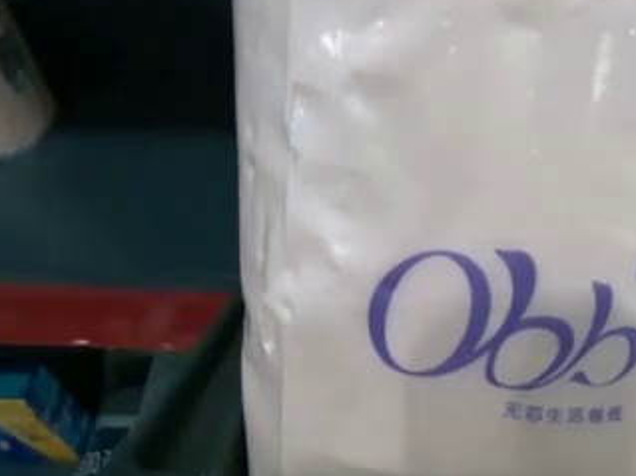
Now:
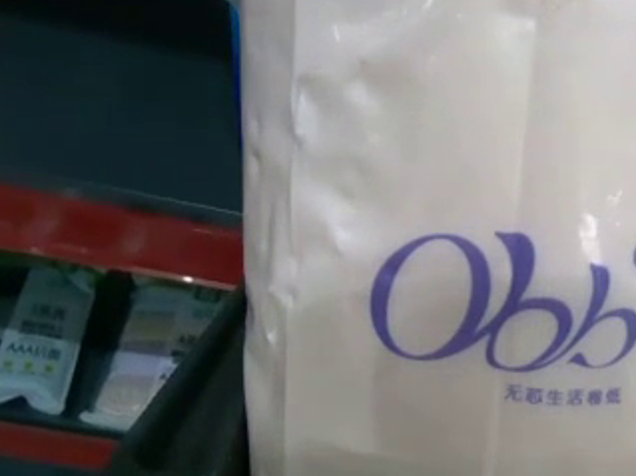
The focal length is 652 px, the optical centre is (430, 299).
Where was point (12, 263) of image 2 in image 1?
[136, 356]
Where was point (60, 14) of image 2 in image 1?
[138, 122]
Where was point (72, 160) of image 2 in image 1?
[159, 254]
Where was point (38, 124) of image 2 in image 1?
[127, 226]
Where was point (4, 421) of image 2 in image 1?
out of view
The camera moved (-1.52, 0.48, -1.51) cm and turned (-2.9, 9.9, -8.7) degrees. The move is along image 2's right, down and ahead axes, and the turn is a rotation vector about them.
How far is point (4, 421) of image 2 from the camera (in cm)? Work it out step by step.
In image 1: out of view, so can't triangulate
Depth: about 67.6 cm
